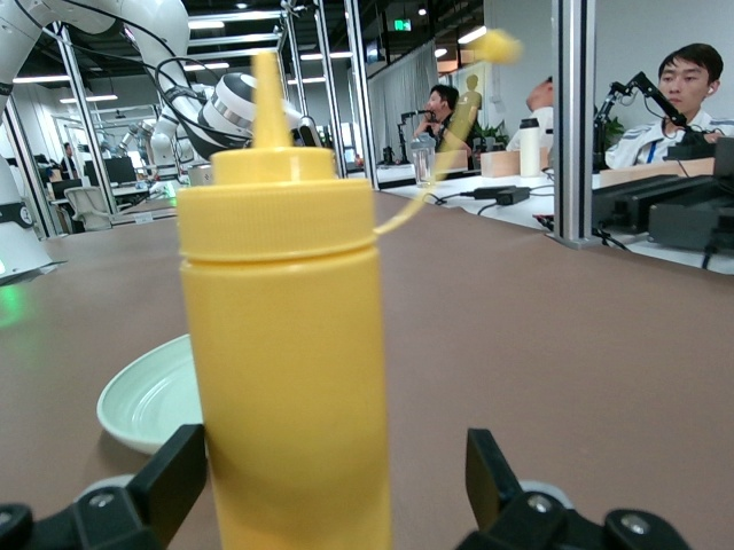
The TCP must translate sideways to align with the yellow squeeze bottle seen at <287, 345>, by 0.011 metres to the left.
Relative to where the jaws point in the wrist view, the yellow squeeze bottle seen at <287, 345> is 0.047 metres up.
